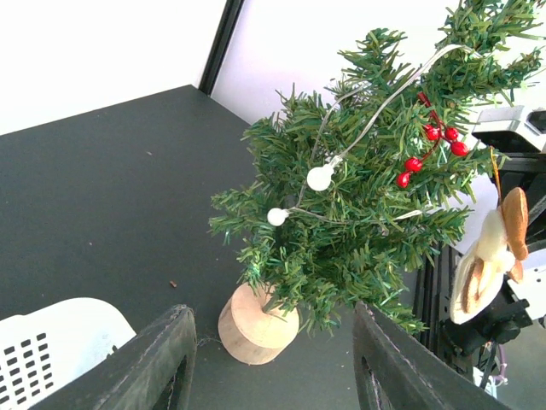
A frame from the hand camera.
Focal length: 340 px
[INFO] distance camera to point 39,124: 54.5 centimeters
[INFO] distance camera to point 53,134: 54.3 centimeters
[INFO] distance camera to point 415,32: 67.0 centimeters
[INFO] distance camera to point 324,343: 48.6 centimeters
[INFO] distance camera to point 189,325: 9.1 centimeters
